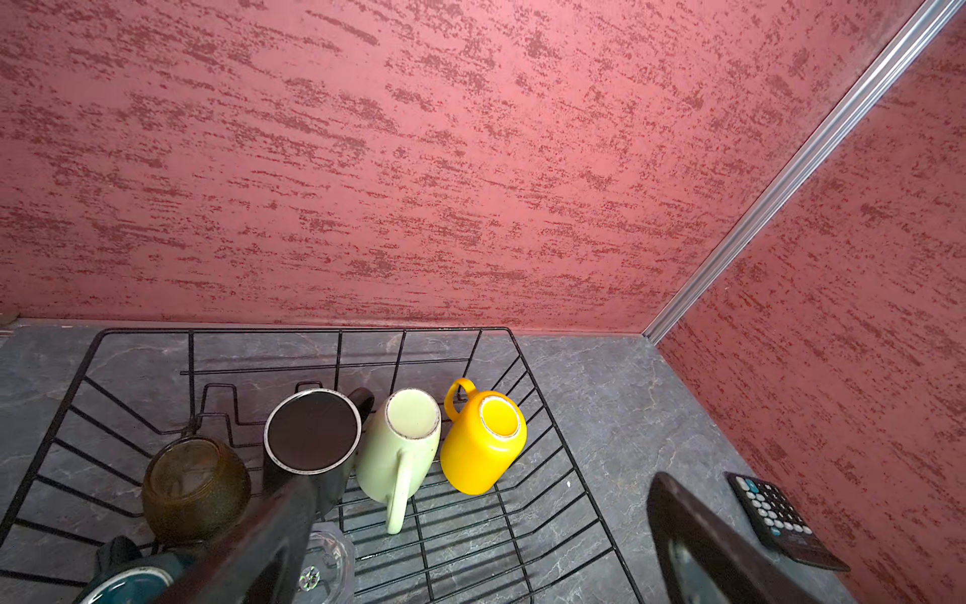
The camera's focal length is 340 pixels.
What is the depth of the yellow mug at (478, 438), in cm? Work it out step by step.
Actual size: about 12.0 cm
Endpoints: (457, 490), (498, 392)
Size in pixels = sqrt((498 - 457)^2 + (490 - 392)^2) = 106 px
Depth = focal length * actual size / size in pixels = 340 * 12.0 / 106 = 38.5 cm
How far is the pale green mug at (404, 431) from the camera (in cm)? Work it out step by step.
Actual size: about 12.0 cm
Endpoints: (373, 499), (423, 391)
Size in pixels = sqrt((423 - 373)^2 + (499 - 391)^2) = 119 px
Depth = focal length * actual size / size in pixels = 340 * 12.0 / 119 = 34.3 cm
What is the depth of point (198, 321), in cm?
49.2
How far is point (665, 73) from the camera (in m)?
0.461
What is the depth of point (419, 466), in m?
0.343
